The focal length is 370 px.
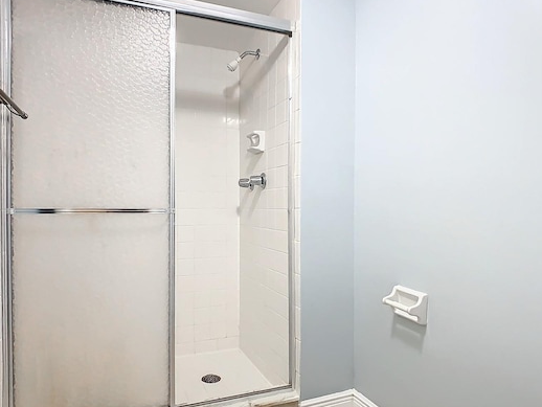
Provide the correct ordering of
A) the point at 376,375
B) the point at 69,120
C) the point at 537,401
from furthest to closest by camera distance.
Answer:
the point at 376,375 > the point at 69,120 > the point at 537,401

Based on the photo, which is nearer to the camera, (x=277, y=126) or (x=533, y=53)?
(x=533, y=53)

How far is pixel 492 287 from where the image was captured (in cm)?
136

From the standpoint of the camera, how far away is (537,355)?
1.22 meters

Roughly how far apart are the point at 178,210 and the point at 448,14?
6.39 ft

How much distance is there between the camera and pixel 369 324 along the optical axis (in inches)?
75.3

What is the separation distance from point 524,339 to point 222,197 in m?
2.00

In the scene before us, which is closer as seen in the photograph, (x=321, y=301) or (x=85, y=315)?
(x=85, y=315)

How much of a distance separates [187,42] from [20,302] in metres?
2.00

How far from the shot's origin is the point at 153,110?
1669 millimetres

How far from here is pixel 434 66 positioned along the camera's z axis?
1.59 meters

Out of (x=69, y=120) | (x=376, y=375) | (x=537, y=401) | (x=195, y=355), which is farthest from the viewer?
(x=195, y=355)

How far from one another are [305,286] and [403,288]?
18.9 inches

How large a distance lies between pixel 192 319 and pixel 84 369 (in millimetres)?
1172

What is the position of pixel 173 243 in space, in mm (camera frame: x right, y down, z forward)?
(-459, 187, 1704)

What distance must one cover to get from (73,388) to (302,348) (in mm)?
1081

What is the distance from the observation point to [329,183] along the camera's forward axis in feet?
6.48

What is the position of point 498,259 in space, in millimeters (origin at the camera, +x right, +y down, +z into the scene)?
(797, 200, 1339)

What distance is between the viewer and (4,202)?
4.62 feet

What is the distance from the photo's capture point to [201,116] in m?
2.71

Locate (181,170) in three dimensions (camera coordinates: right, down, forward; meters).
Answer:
(-0.65, -0.24, 2.65)

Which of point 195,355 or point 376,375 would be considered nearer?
point 376,375

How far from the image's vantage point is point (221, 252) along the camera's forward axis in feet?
9.10
